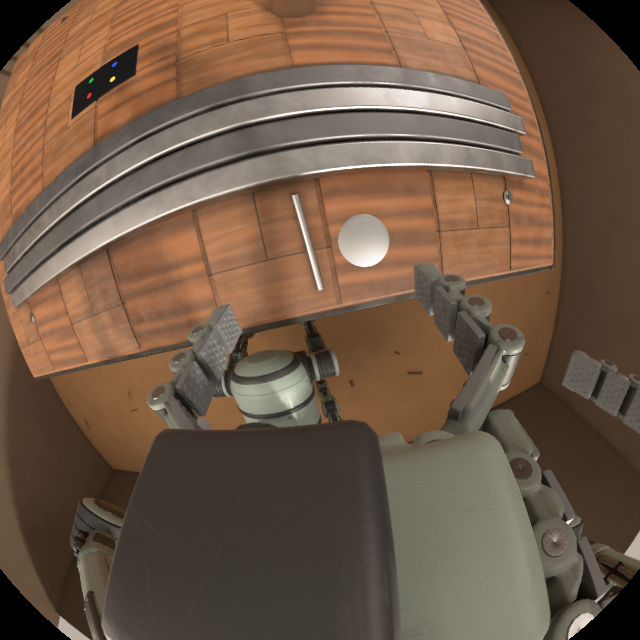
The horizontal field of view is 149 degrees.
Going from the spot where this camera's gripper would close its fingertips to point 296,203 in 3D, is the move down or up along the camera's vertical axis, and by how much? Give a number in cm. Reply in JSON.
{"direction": "up", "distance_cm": 18.9}

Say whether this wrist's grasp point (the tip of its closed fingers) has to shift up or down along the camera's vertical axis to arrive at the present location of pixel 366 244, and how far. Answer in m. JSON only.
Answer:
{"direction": "up", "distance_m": 0.128}

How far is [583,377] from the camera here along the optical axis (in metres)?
0.081

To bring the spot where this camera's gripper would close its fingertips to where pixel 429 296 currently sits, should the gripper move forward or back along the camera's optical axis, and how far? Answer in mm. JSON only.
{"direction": "back", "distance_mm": 28}

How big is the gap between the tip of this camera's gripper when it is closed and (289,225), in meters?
0.312

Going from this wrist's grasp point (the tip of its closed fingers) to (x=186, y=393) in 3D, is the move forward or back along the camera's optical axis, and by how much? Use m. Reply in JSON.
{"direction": "back", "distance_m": 0.055}

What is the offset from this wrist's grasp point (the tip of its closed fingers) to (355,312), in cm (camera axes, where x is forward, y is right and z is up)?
(120.5, 19.7, 2.9)

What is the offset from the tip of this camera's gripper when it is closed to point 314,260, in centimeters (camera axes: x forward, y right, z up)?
(28.0, -1.1, 9.4)

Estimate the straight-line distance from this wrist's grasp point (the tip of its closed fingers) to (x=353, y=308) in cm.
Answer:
36.6

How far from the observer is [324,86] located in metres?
0.293

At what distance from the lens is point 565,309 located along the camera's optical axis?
4.770ft

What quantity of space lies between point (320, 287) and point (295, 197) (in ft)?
0.559

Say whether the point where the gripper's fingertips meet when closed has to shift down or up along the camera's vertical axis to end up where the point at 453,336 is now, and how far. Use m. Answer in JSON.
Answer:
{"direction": "down", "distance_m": 0.021}

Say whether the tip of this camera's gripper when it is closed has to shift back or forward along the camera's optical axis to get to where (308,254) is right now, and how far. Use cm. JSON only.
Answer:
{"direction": "forward", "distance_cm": 27.7}

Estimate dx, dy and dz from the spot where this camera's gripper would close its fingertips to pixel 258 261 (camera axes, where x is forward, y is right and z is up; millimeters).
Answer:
(281, -114, 95)

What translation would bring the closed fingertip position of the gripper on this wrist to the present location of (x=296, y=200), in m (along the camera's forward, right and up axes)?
(0.239, -0.042, 0.195)

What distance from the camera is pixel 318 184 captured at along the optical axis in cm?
39.5

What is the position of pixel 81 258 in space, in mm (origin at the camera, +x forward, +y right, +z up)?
(334, -513, 132)
